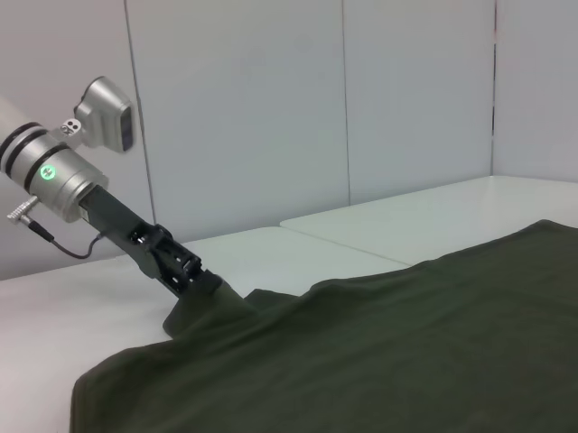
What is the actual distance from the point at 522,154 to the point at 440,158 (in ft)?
0.632

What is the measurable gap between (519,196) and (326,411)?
806 millimetres

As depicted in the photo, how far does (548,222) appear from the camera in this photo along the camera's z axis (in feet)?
2.739

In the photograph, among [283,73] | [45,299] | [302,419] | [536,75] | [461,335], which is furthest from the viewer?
[536,75]

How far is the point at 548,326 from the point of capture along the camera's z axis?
487 mm

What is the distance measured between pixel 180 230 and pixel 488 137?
0.766 meters

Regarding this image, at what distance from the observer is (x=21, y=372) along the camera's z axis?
461mm

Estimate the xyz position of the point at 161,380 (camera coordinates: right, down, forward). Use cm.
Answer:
(-10.3, 12.5, 42.3)

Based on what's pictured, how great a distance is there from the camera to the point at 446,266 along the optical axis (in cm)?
66.2

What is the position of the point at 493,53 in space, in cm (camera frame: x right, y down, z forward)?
(43.7, -36.1, 121.6)

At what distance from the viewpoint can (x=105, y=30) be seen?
756mm

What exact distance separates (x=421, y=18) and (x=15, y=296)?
86.6 cm

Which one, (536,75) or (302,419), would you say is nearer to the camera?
(302,419)

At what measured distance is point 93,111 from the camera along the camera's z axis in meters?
0.586

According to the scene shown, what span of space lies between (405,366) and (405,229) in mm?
445

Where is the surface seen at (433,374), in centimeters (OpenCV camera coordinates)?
(10.5, 11.9, 41.4)

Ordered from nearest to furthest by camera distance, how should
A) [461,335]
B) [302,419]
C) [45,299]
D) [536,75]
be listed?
[302,419], [461,335], [45,299], [536,75]

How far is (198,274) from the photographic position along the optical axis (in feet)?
1.808

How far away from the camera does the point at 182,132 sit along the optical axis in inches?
33.25

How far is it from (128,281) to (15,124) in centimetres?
22.8

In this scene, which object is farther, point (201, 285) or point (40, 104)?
point (40, 104)

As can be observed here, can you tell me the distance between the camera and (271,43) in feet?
2.960
